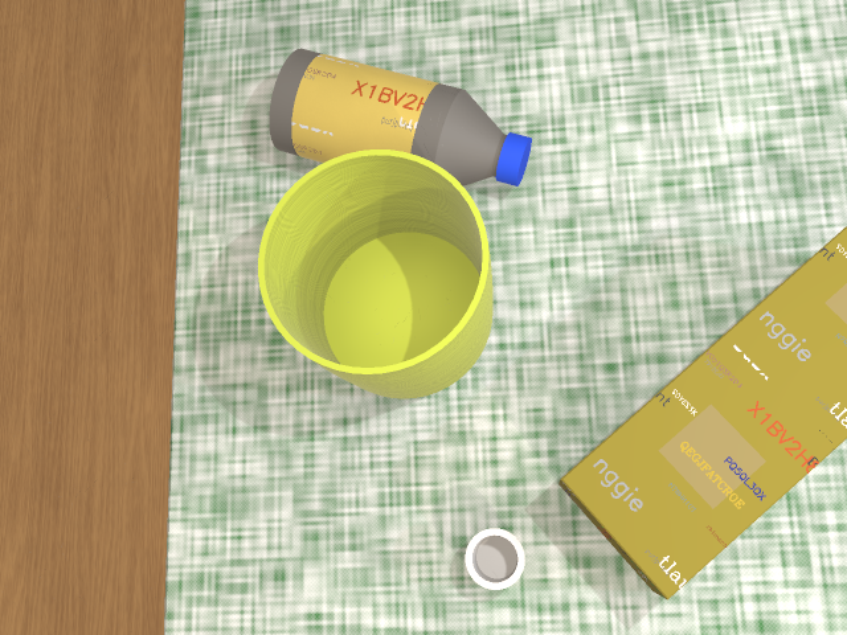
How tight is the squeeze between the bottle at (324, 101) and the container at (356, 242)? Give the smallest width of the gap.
0.6 inches
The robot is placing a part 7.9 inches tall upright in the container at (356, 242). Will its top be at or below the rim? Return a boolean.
false
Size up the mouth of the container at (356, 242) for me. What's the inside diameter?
4.4 inches
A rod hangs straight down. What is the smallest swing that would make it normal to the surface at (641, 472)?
0 degrees
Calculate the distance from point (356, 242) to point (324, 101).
3.5 inches
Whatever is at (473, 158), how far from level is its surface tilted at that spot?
48 degrees
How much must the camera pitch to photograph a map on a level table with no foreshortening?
15 degrees
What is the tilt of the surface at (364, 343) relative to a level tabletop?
0 degrees
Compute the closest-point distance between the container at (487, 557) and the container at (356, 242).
3.3 inches
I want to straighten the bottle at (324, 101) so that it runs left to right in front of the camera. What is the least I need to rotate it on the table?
19 degrees
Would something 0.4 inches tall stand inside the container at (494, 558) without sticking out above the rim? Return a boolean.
true
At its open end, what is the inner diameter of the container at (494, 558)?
1.0 inches
